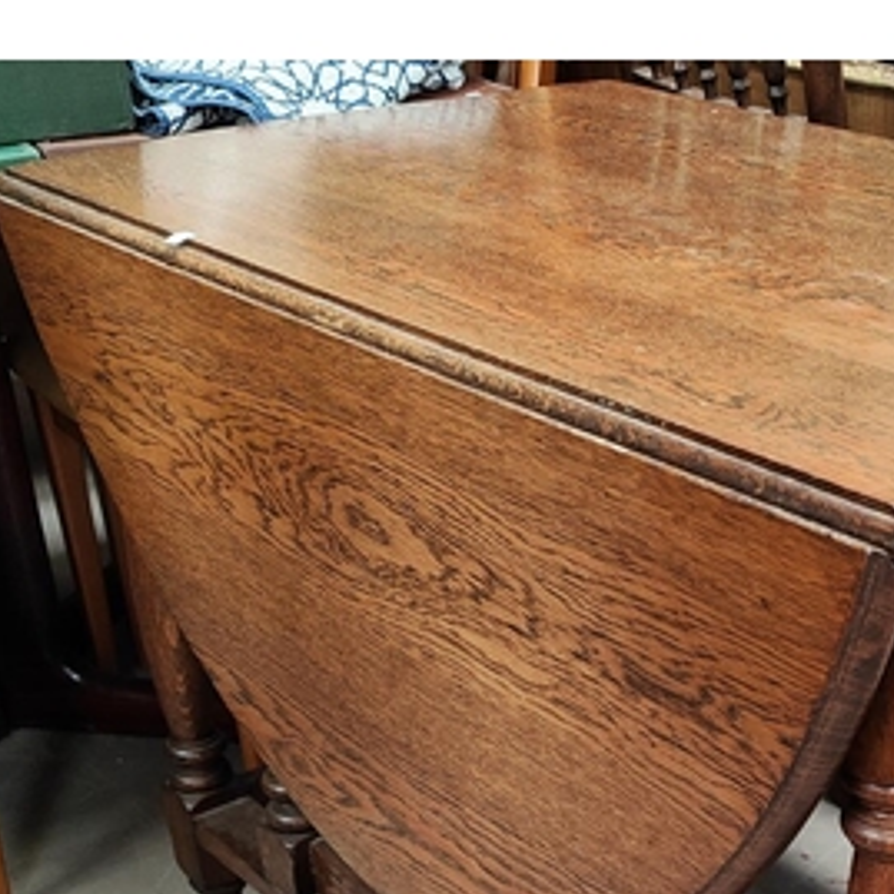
Question: Give the depth of the blue fabric at (274,88) relative to the camera. Measure in meters.
Answer: Approx. 3.07m.

